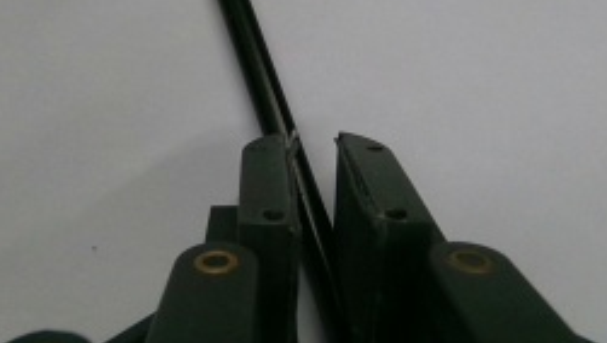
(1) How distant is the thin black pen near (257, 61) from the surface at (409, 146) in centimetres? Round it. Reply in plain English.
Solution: Straight line: 4 cm.
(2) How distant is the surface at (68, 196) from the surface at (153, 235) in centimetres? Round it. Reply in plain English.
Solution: Straight line: 2 cm.
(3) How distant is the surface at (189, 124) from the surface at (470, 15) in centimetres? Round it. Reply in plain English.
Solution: Straight line: 8 cm.
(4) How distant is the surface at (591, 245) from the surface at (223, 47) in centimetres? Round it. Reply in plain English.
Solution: Straight line: 9 cm.
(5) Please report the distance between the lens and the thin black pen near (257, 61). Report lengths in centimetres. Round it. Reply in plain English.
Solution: That's 12 cm.
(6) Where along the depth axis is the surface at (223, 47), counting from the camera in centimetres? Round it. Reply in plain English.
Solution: Roughly 12 cm from the viewpoint.
